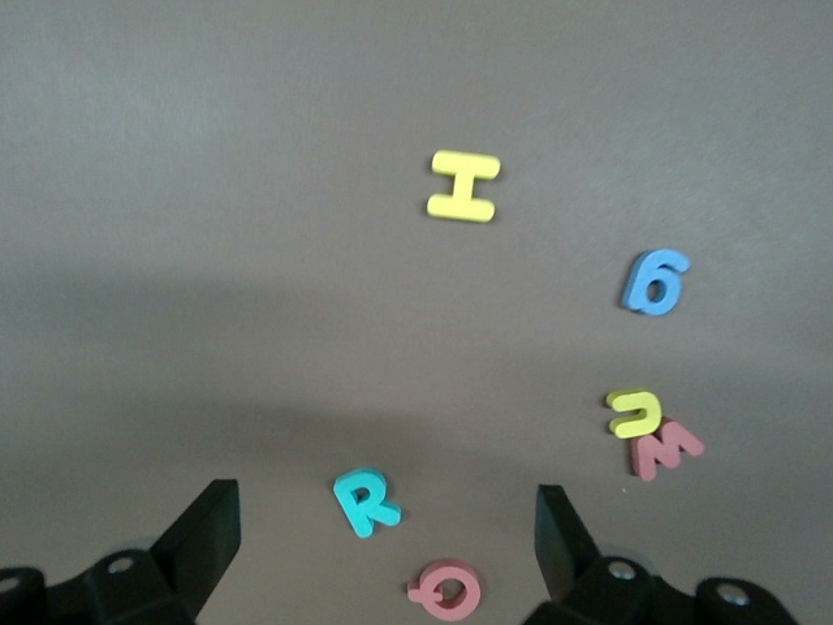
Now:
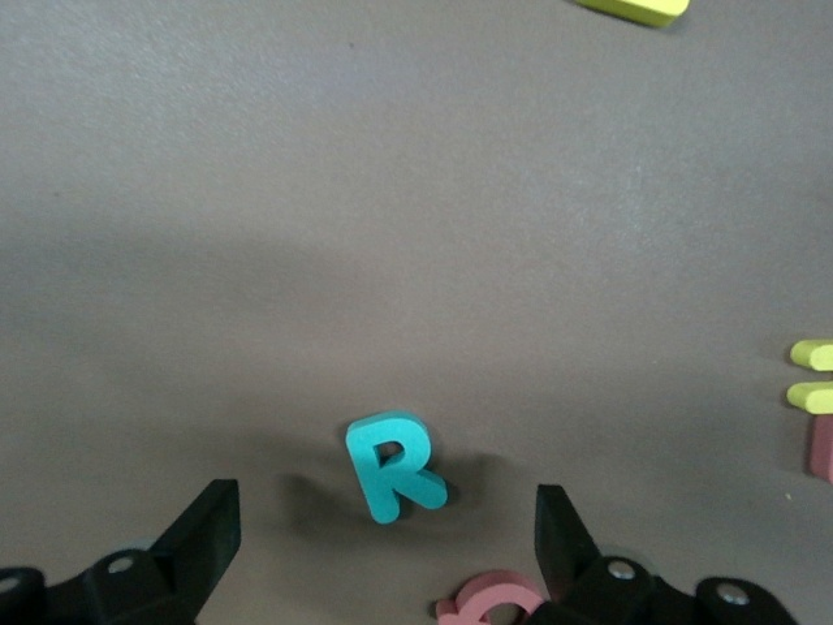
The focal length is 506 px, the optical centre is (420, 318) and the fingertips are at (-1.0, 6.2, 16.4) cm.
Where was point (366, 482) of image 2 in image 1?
[349, 513]
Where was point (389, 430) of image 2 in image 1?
[359, 480]
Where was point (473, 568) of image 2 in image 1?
[426, 559]
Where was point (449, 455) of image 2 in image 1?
[398, 489]
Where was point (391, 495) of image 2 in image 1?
[366, 520]
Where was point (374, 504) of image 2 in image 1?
[356, 526]
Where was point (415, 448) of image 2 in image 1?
[376, 490]
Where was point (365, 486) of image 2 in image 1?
[349, 516]
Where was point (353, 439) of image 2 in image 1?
[338, 488]
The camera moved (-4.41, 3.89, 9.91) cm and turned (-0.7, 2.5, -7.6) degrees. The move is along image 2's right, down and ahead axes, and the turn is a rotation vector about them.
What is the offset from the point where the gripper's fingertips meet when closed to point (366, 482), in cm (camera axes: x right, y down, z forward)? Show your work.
Match in image 1: (349, 513)
Lens distortion: small
Without the rotation = (349, 513) rotated by (0.7, -2.5, 7.6) degrees = (302, 495)
Disparity in x = 302 − 366 = -64 px
Pixels from centre = 302 − 420 = -118 px
Depth = (focal length × move right − pixels from centre × move ahead) ÷ disparity = (506 × (-4.41) − (-118) × 9.91) ÷ (-64) = (-2231.46 − (-1169.38)) ÷ (-64) = -1062.08 ÷ (-64) = 16.6 cm
Right of the camera = (x − centre x) × depth ÷ focal length = (366 − 420) × 16.6 ÷ 506 = -1.8 cm
Down from the camera = (y − centre y) × depth ÷ focal length = (482 − 318) × 16.6 ÷ 506 = 5.4 cm
From the fingertips = (right, down, depth) − fingertips = (-1.8, 5.4, 16.6) − (-1.0, 6.2, 16.4) = (-0.8, -0.8, 0.2) cm
Between the fingers? yes
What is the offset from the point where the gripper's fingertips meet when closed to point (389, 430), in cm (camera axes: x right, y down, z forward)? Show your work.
Match in image 1: (359, 480)
Lens distortion: small
Without the rotation = (359, 480) rotated by (0.7, -2.5, 7.6) degrees = (316, 463)
Disparity in x = 316 − 389 = -73 px
Pixels from centre = 316 − 420 = -104 px
Depth = (focal length × move right − pixels from centre × move ahead) ÷ disparity = (506 × (-4.41) − (-104) × 9.91) ÷ (-73) = (-2231.46 − (-1030.64)) ÷ (-73) = -1200.82 ÷ (-73) = 16.4 cm
Right of the camera = (x − centre x) × depth ÷ focal length = (389 − 420) × 16.4 ÷ 506 = -1.0 cm
Down from the camera = (y − centre y) × depth ÷ focal length = (430 − 318) × 16.4 ÷ 506 = 3.6 cm
From the fingertips = (right, down, depth) − fingertips = (-1.0, 3.6, 16.4) − (-1.0, 6.2, 16.4) = (0.0, -2.6, 0.0) cm
Between the fingers? no
